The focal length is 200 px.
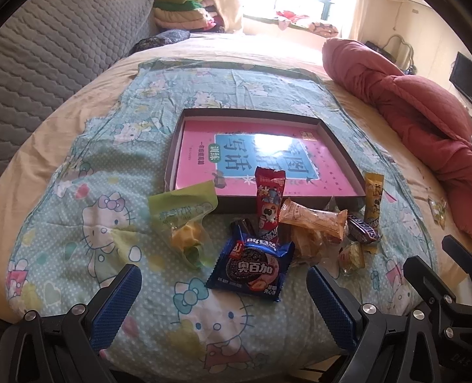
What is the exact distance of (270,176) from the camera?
8.80 inches

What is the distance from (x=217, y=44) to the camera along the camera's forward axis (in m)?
0.997

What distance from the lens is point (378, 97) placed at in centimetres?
64.5

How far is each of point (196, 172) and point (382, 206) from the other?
0.337m

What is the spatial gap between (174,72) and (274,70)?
371 millimetres

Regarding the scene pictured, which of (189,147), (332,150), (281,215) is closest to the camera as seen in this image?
(281,215)

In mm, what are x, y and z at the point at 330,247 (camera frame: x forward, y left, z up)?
(217, -115, -65)

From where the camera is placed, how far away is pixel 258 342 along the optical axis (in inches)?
6.22

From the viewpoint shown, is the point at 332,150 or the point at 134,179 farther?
the point at 332,150

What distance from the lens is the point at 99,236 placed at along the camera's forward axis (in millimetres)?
199

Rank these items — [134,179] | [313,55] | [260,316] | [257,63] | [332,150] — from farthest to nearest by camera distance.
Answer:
[313,55], [257,63], [332,150], [134,179], [260,316]

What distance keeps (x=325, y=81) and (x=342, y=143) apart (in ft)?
1.724

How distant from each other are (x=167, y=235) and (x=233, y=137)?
0.757ft

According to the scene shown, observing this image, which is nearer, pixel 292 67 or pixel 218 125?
pixel 218 125

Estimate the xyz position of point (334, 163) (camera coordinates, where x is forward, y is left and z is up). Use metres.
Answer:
(0.353, -0.190, 0.056)

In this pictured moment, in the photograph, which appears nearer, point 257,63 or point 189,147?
point 189,147

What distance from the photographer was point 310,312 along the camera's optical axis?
17.9 centimetres

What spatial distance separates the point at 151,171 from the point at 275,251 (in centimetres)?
21.5

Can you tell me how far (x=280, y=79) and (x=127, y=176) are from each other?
0.619 metres

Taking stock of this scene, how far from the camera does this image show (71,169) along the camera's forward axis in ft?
0.868

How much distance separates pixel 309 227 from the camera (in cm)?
21.0

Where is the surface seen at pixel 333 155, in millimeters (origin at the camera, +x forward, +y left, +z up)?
(368, -194, 75)

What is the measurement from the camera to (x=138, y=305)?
160 millimetres
